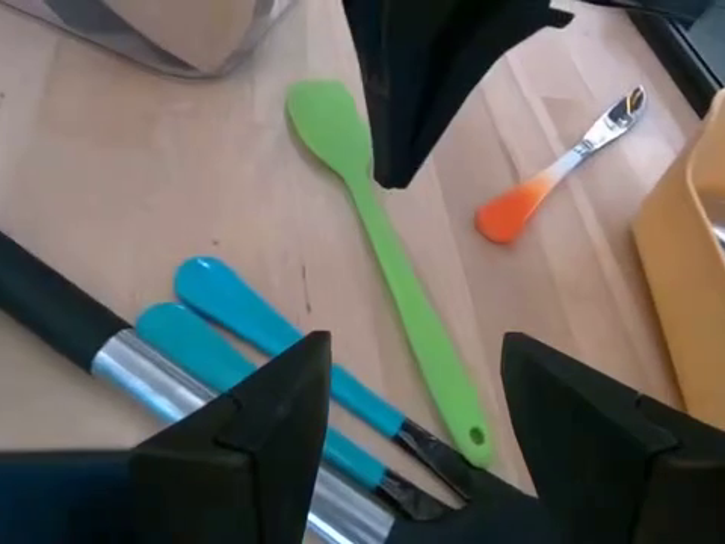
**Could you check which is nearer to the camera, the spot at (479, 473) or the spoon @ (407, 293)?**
the spot at (479, 473)

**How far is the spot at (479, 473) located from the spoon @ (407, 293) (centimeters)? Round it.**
8 cm

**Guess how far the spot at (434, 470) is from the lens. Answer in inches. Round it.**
7 in

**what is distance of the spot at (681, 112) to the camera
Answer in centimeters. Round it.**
36 cm

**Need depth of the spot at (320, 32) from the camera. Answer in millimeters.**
299 mm

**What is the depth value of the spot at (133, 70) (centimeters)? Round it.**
24 cm

